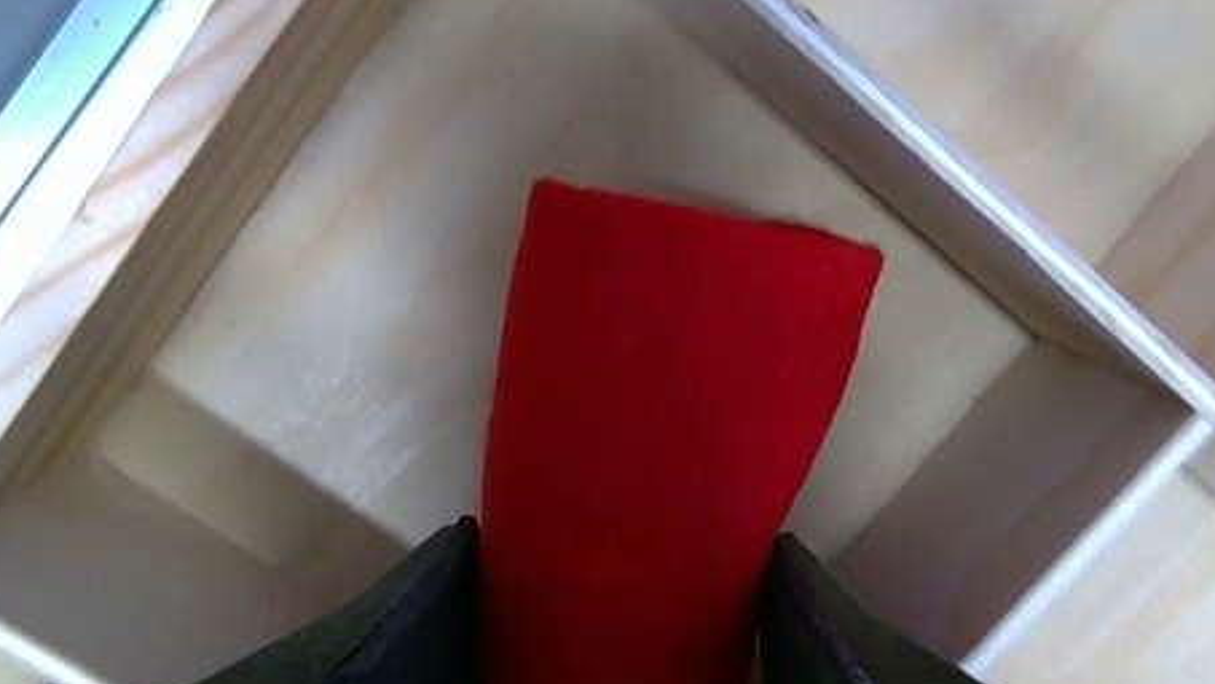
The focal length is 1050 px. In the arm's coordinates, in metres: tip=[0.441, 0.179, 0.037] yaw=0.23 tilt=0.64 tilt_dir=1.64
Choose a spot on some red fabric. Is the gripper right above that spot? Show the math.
Red fabric: at (679, 339)
Where the gripper would land: (619, 552)
Gap right in the image: about 0.006 m
Gap up in the image: about 0.034 m
Image right, in the arm's axes = (cos(yaw), sin(yaw)) = (cos(0.23), sin(0.23)) = (0.974, 0.228)
Image up, in the arm's axes = (-sin(yaw), cos(yaw)) = (-0.228, 0.974)
Move = gap right * image right + gap up * image up = 0.006 * (0.974, 0.228) + 0.034 * (-0.228, 0.974) = (-0.002, 0.034) m
New position = tip + move = (0.441, 0.179) + (-0.002, 0.034) = (0.439, 0.213) m
Distance to move = sqrt((-0.002)^2 + 0.034^2) = 0.034 m
Lined up (within 0.02 m)? 0.034 >= 0.02, so no
